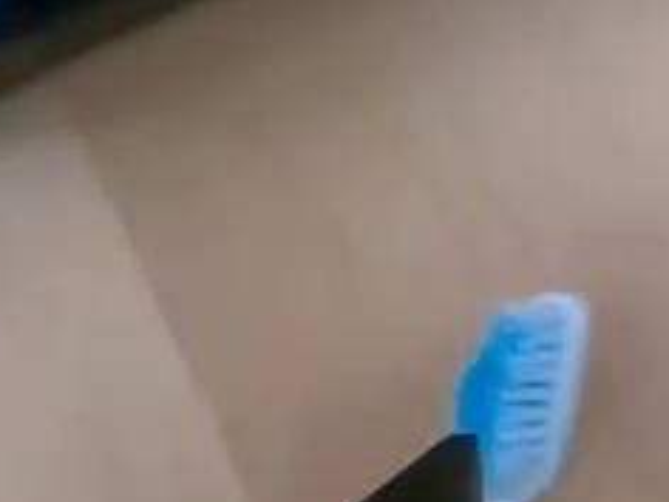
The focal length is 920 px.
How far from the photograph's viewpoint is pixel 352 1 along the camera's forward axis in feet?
0.465

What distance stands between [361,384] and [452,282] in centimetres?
2.1

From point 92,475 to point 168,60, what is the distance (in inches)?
2.52

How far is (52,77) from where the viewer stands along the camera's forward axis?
6.03 inches

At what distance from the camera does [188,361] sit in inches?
5.78

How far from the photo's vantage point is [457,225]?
13.7cm

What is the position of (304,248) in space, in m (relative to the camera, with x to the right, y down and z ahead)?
(-0.004, 0.000, 0.143)

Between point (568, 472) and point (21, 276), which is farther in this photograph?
point (21, 276)

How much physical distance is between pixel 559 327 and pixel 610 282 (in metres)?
0.011

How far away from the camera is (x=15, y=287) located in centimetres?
15.4

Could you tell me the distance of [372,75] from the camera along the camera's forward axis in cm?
14.1

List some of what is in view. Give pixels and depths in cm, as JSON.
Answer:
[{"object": "blue-and-white toothbrush", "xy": [520, 395], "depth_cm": 12.4}]

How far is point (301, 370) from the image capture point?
0.142 meters

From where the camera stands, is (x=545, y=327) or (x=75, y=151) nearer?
(x=545, y=327)

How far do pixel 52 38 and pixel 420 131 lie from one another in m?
0.058

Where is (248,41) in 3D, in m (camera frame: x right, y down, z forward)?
(-0.012, -0.031, 0.146)

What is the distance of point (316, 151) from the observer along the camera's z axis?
0.143 metres
